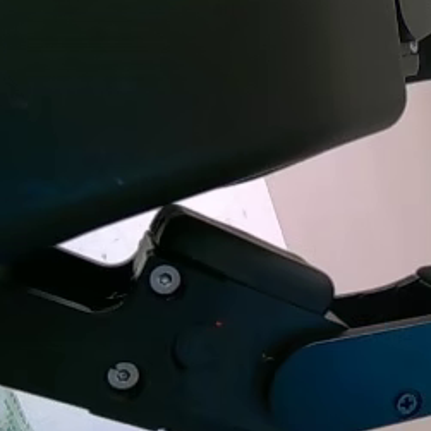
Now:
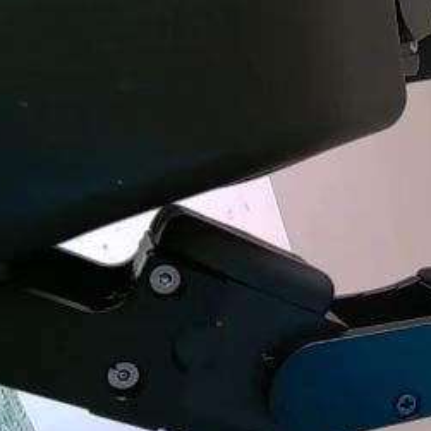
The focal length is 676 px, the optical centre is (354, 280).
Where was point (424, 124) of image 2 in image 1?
[421, 128]
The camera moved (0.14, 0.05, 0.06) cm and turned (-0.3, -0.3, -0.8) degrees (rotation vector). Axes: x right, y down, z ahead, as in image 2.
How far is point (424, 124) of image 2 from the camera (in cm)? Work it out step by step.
Match in image 1: (421, 128)
Lens distortion: small
Without the rotation = (421, 128) rotated by (0.3, 0.3, 0.8) degrees = (427, 125)
Parallax in x = 427 - 424 = 3 px, too small to triangulate
Depth: about 58.5 cm
